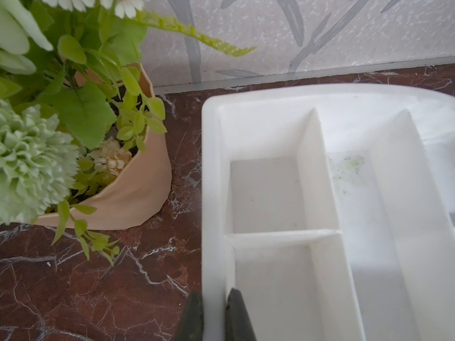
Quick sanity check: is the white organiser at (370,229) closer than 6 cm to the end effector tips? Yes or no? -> no
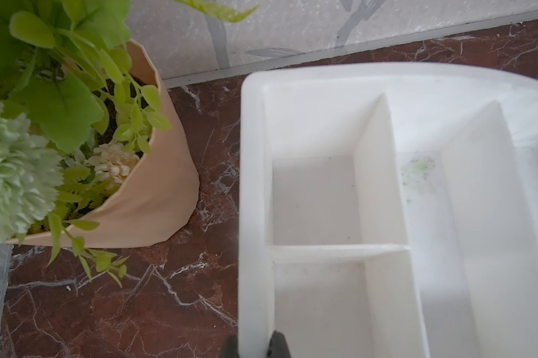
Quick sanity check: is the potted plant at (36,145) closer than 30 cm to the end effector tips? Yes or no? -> yes
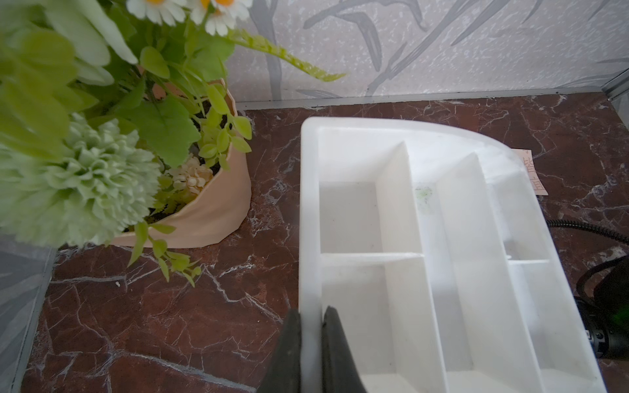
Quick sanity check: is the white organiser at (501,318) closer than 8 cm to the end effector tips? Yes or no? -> no
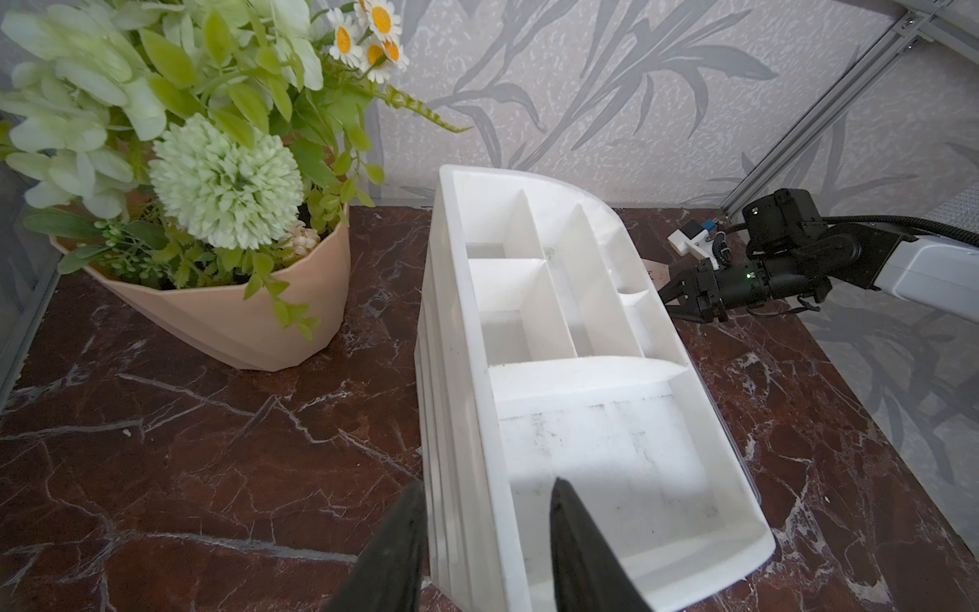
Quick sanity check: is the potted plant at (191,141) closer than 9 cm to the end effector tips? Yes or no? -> no
